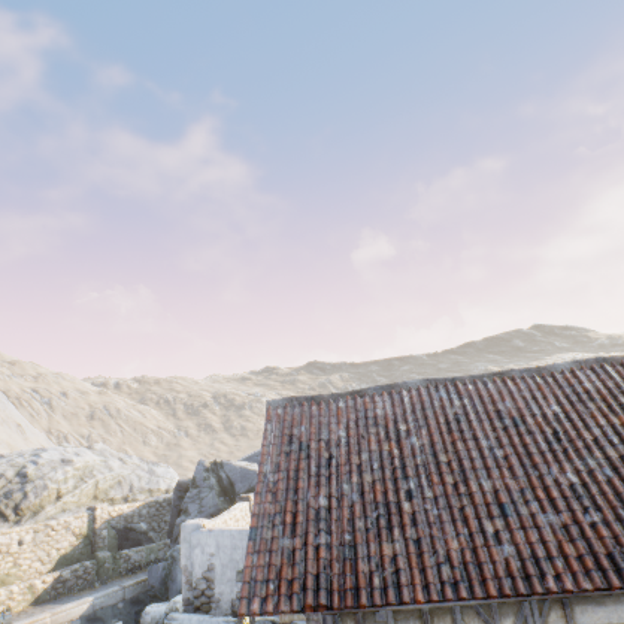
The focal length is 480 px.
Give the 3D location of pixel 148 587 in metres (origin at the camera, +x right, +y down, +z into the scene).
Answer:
(-7.00, 11.76, 20.53)

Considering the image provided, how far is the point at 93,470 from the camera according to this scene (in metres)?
31.5

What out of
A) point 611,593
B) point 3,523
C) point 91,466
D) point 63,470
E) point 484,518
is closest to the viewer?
point 611,593

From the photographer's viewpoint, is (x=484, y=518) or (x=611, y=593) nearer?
(x=611, y=593)

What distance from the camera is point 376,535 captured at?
7365mm

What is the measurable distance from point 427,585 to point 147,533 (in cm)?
2271

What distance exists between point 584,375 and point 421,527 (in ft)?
15.3

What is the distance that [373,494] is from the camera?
7.97m

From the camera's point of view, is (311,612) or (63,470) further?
(63,470)

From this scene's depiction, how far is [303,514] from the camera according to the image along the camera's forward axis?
25.9 feet

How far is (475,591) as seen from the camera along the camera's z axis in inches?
251

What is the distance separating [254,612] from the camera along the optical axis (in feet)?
21.8

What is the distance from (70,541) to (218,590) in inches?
497

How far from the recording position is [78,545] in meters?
22.3

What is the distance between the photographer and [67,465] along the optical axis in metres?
30.7

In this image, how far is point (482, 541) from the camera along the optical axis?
6994 millimetres

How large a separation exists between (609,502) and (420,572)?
297 cm

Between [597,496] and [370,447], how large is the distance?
353 cm

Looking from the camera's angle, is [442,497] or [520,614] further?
[442,497]

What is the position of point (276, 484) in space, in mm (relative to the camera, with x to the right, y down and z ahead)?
(-631, 3051, 8503)

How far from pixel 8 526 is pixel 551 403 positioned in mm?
26847

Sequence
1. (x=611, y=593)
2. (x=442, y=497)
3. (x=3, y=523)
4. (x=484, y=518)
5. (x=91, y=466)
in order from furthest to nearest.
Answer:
(x=91, y=466)
(x=3, y=523)
(x=442, y=497)
(x=484, y=518)
(x=611, y=593)

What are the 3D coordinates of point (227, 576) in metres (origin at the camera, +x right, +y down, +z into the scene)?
(-2.34, 7.29, 13.27)
